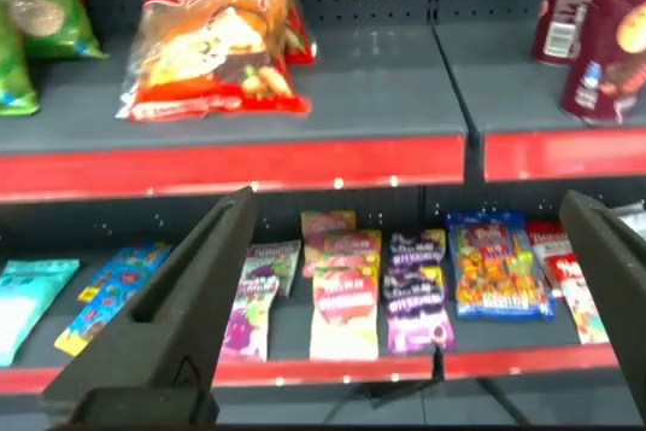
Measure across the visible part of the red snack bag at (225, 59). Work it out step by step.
Real size ≈ 15.6 cm
Opposite edges: (131, 59), (283, 59)
Apparent size = 283 - 131 = 152 px
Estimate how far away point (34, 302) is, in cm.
69.7
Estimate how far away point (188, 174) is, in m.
0.35
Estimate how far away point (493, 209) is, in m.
0.80
